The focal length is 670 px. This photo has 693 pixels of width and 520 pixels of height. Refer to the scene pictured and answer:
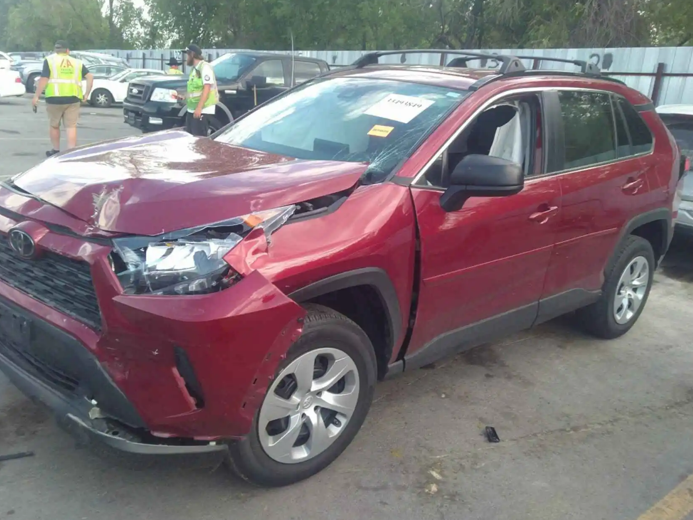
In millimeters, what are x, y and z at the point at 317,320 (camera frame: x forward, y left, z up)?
(2857, 122, -257)

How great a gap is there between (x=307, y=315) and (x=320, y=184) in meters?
0.57

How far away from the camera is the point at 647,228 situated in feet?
16.6

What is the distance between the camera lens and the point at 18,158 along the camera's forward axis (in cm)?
1068

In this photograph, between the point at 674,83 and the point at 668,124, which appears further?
the point at 674,83

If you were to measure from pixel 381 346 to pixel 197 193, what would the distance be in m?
1.21

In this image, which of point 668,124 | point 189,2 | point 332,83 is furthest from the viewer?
point 189,2

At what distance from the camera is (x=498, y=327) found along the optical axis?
392 cm

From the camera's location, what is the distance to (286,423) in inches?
115

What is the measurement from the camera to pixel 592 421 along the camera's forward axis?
12.6ft

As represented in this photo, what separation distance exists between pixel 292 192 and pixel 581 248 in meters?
2.26

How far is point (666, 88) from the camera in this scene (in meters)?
13.0

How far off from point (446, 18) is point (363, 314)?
86.8ft

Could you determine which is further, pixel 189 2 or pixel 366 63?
pixel 189 2

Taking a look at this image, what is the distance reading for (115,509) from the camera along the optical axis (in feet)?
9.16

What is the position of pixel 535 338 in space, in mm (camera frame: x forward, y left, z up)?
(5029, -1413, -586)

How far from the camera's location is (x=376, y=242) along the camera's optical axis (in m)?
3.02

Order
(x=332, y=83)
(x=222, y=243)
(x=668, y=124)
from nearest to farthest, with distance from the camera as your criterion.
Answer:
1. (x=222, y=243)
2. (x=332, y=83)
3. (x=668, y=124)

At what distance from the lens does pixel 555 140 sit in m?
4.05

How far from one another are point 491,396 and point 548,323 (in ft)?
4.90

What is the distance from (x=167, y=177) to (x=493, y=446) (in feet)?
6.96

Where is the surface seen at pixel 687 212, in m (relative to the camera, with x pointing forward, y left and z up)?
(6.70, -3.37, 0.47)

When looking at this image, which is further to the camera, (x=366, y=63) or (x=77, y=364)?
(x=366, y=63)
